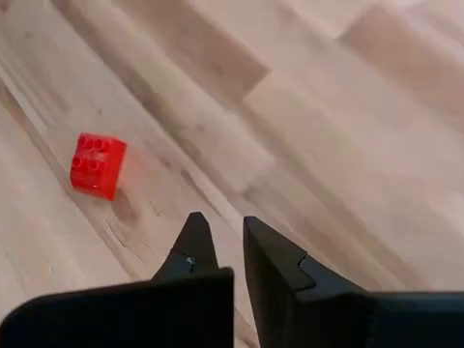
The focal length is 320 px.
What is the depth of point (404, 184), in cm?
19.0
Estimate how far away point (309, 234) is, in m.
0.202
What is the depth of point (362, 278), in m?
0.188
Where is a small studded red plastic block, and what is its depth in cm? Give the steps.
Position in the image: (101, 150)
Edge pixels: (89, 193), (103, 136)
Span in pixels = √((103 − 89)² + (193 − 136)²) = 59 px
Real span ≈ 4.5 cm
Depth = focal length × real span ÷ span in pixels = 320 × 4.5 ÷ 59 = 24.4 cm
